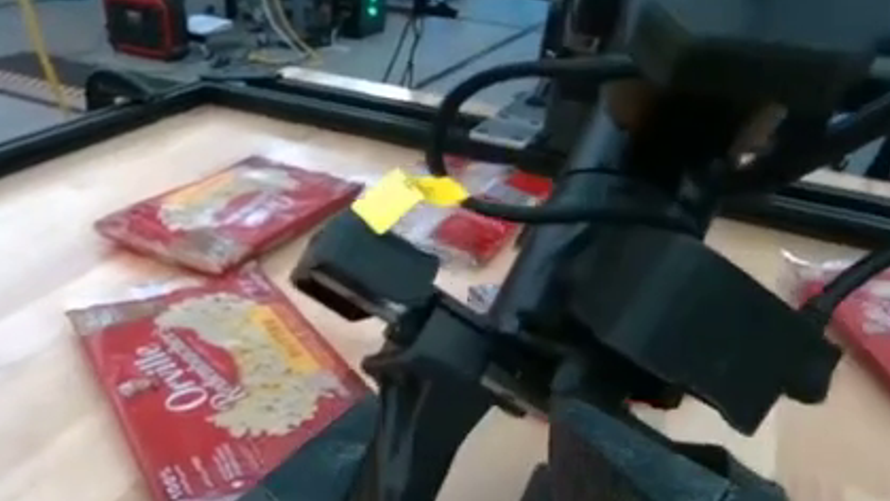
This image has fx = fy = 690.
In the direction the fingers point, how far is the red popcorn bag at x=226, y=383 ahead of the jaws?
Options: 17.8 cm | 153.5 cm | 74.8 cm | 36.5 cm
17.8 cm
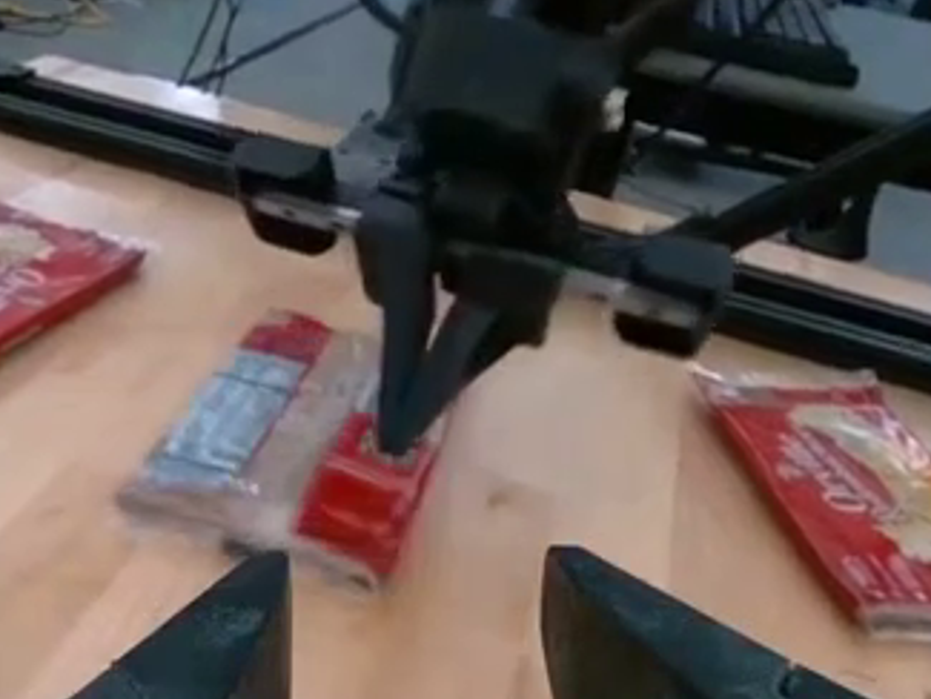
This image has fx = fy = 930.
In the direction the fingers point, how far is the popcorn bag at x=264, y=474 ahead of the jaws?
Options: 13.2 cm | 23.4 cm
23.4 cm
